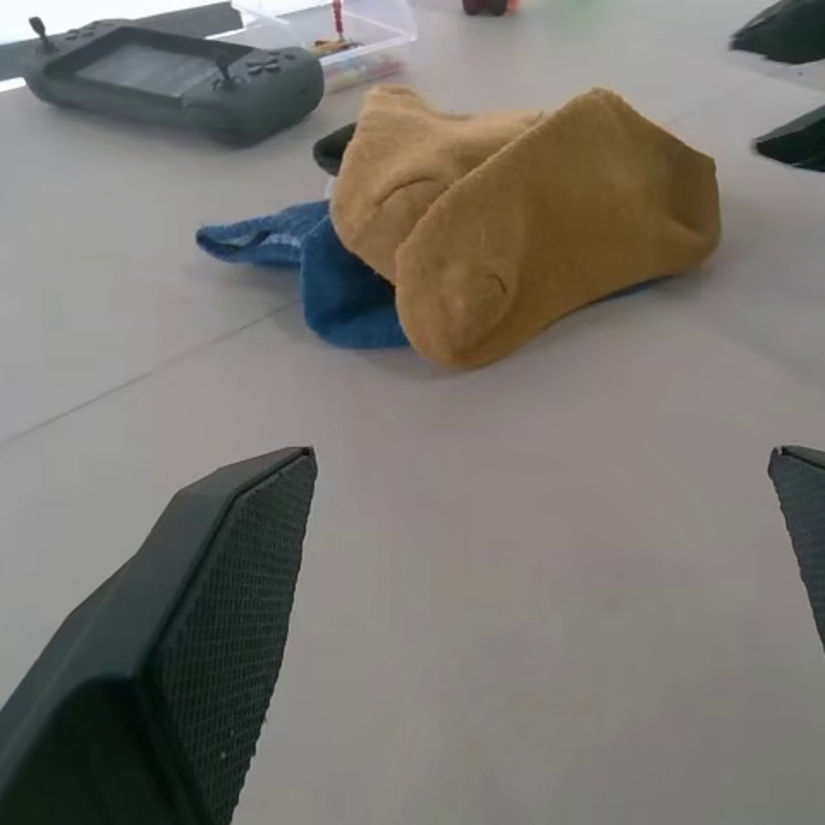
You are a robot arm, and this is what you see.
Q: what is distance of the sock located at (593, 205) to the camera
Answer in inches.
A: 11.1 in
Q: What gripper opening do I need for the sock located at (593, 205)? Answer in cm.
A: 7.3 cm
